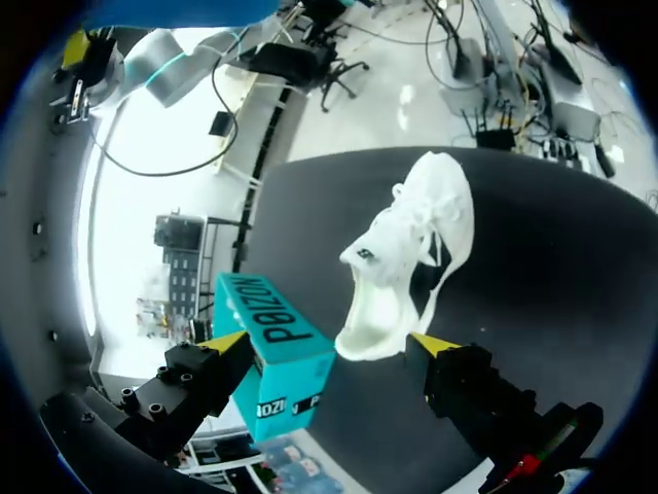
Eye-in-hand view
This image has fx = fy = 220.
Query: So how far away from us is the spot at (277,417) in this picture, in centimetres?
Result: 35.6
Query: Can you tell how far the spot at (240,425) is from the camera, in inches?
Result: 79.7
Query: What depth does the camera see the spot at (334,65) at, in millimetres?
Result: 1701
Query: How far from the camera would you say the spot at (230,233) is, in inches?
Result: 114.9
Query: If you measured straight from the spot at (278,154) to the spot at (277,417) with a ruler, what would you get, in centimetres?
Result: 284.5
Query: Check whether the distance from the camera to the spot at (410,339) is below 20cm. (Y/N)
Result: Y
